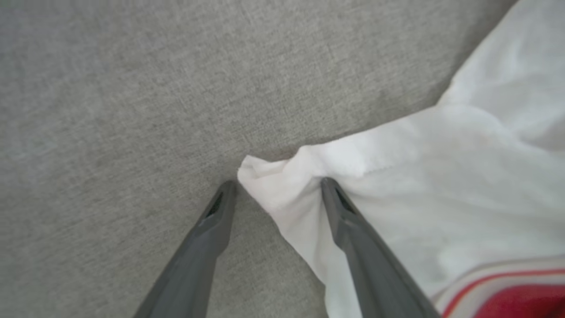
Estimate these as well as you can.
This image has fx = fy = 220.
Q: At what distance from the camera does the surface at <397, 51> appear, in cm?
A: Close to 9.4 centimetres.
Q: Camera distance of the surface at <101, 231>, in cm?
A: About 8.8 centimetres from the camera.
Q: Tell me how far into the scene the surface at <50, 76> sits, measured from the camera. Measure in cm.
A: 8.3 centimetres, roughly.
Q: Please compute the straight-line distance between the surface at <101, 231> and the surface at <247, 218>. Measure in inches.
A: roughly 2.4 inches
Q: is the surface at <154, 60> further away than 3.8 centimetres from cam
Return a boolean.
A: True
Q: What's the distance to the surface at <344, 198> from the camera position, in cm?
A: Somewhere near 8.4 centimetres.
